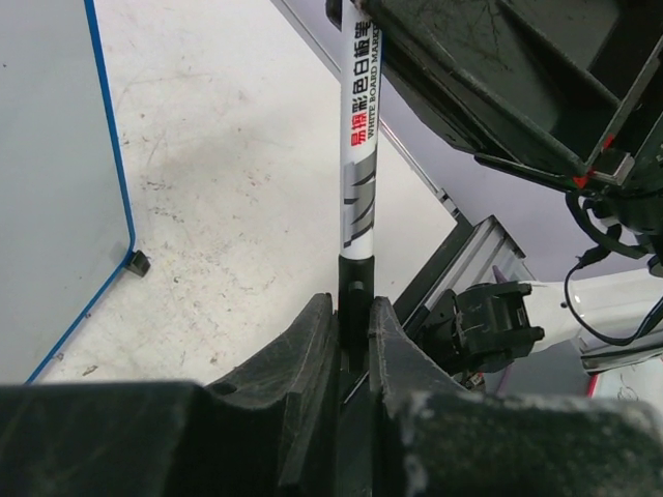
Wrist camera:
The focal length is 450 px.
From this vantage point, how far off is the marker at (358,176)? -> 12.0 cm
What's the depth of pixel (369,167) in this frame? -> 12.0 cm
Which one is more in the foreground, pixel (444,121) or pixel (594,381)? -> pixel (444,121)
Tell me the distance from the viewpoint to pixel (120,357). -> 37.4 cm
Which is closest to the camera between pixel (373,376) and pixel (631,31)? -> pixel (373,376)
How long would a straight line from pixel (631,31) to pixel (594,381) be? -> 74.0 cm
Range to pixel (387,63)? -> 12.6 cm
